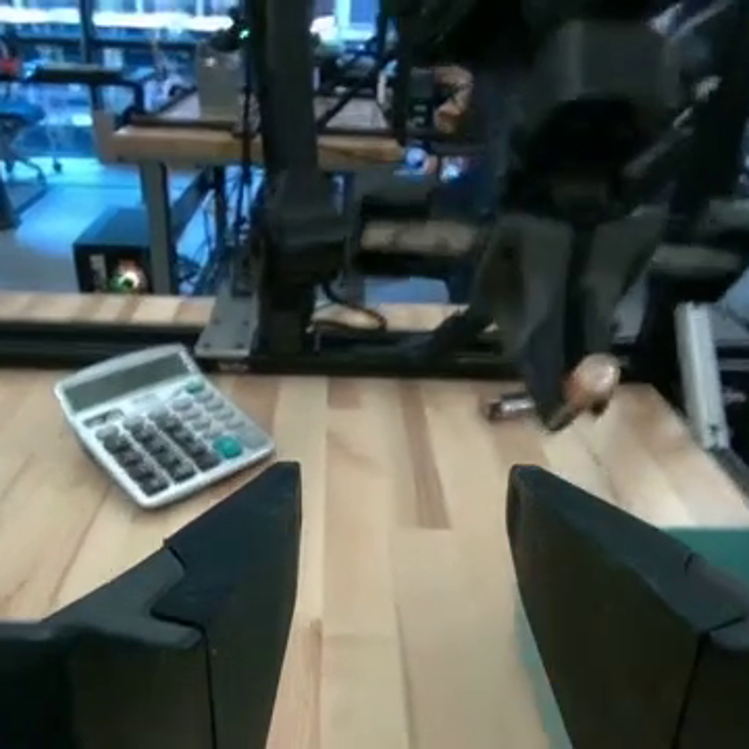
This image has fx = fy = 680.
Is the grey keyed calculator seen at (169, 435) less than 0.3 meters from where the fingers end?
No

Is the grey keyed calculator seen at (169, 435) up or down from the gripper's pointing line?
Down

